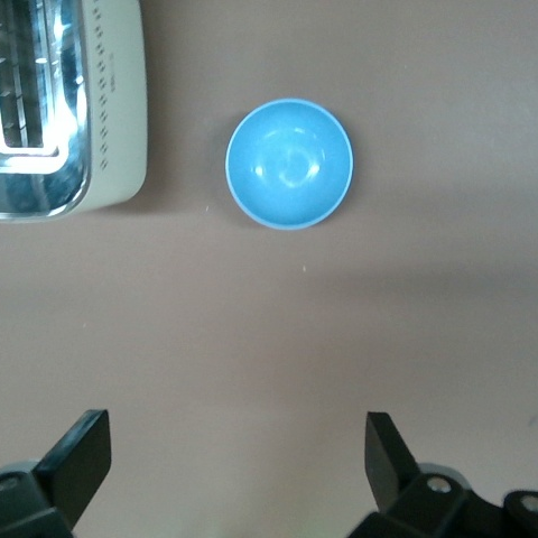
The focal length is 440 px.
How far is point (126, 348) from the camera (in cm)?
58.1
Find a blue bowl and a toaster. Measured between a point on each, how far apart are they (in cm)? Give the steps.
Blue bowl: pixel (289, 164), depth ~ 49.6 cm
Toaster: pixel (26, 107), depth ~ 37.5 cm
Offset across the image ~ 23.7 cm
Depth offset = 49.6 - 37.5 = 12.1 cm
Total distance = sqrt(offset across the image**2 + depth offset**2) = sqrt(23.7**2 + 12.1**2) = 26.6 cm
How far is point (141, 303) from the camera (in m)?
0.564
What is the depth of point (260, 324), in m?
0.564
